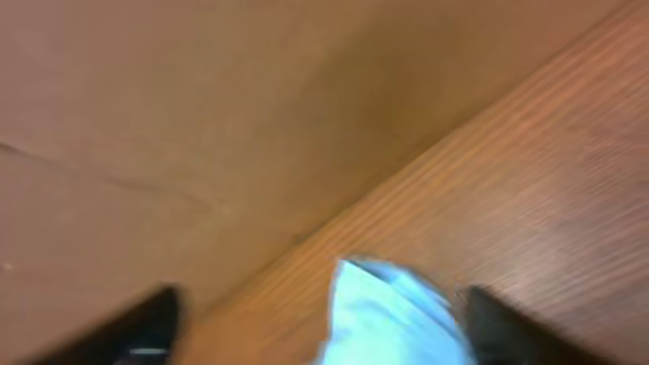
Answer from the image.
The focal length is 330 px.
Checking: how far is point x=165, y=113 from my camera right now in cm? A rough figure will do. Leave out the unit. 19
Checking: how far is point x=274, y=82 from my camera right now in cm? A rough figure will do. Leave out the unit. 21
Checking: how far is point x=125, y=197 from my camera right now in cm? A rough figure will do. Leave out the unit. 22
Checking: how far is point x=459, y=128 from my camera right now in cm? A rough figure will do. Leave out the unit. 30
